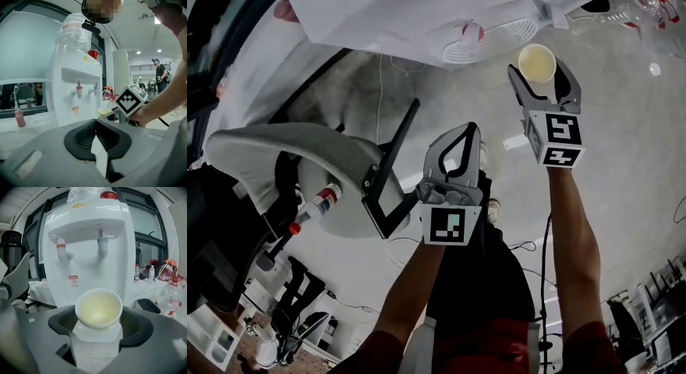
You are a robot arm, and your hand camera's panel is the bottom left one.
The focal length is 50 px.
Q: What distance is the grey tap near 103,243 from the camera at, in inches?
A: 4.6 in.
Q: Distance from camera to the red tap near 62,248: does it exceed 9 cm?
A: Yes.
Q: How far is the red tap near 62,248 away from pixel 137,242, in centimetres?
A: 115.0 cm.
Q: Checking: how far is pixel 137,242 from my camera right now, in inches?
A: 26.0 in.
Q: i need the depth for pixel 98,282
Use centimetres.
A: 18.8 cm.
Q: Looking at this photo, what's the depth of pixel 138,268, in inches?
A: 20.5 in.
